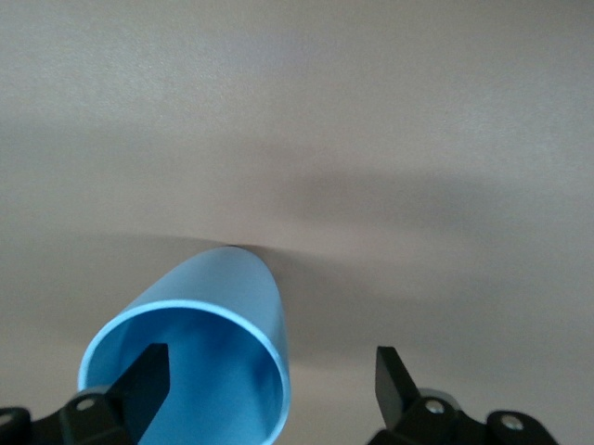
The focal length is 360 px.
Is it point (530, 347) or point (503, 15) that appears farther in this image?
point (530, 347)

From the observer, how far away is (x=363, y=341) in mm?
246

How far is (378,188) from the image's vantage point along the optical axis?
8.72 inches

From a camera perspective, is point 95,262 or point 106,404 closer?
point 106,404

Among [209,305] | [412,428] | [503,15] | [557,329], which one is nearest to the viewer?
[412,428]

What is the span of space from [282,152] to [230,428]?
147 millimetres

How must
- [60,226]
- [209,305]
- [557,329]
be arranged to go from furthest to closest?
1. [557,329]
2. [60,226]
3. [209,305]

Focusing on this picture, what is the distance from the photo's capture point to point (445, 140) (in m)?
0.21

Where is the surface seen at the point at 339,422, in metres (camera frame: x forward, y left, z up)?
(0.261, -0.029, -0.145)

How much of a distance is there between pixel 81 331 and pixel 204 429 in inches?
5.24

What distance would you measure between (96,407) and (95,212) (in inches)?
5.87

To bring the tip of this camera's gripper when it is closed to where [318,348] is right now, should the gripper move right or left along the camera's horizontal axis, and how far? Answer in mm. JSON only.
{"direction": "right", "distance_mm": 24}

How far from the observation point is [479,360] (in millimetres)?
251

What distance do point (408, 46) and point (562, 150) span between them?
115 mm

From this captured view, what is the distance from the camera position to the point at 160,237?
22.6 cm

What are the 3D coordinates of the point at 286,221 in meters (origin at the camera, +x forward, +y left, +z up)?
(0.225, 0.008, 0.002)

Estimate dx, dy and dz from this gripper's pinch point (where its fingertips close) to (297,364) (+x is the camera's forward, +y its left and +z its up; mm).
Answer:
(85, -9, -38)

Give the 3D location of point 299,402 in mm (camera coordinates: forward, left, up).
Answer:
(256, 0, -129)

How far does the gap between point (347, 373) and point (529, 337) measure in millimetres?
129

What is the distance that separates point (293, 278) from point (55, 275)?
15.5 cm

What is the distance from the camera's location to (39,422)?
105 mm

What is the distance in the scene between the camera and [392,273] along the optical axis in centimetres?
23.5

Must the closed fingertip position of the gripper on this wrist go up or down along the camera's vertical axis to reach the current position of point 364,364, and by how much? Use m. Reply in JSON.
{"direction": "down", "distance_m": 0.039}

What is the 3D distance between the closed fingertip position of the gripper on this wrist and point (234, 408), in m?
0.04

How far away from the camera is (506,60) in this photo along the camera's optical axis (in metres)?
0.20

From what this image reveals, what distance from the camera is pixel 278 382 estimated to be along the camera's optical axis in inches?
6.02

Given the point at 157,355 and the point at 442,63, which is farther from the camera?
the point at 442,63
